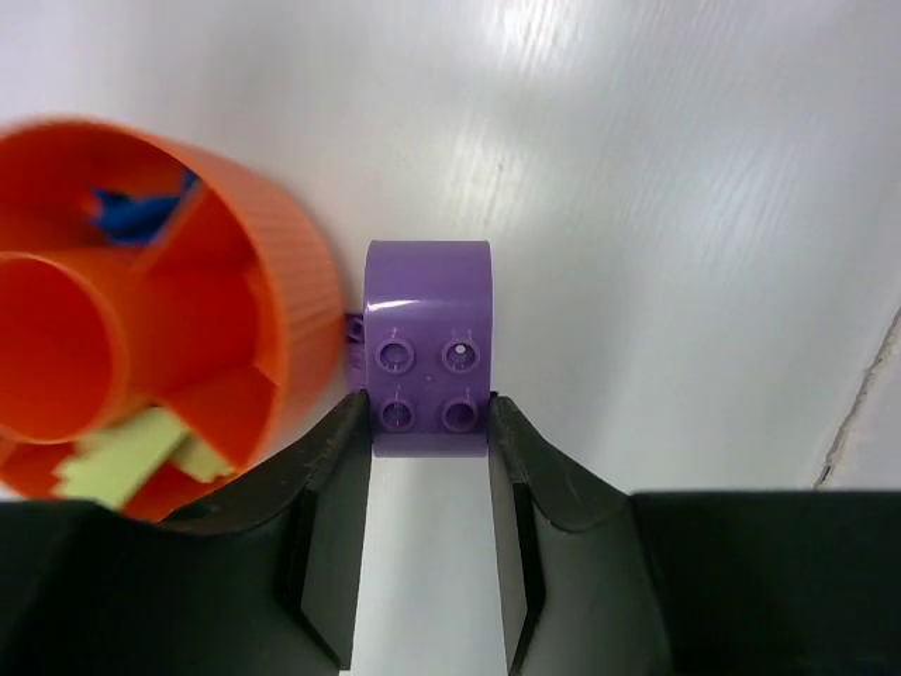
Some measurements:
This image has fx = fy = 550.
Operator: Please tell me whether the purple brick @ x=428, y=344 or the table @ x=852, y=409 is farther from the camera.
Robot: The table
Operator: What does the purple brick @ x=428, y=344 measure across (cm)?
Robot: ~3.1 cm
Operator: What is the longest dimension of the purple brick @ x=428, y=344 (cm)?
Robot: ~5.5 cm
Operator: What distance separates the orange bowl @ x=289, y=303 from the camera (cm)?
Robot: ~20.0 cm
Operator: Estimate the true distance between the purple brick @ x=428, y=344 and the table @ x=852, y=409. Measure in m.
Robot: ~0.236 m
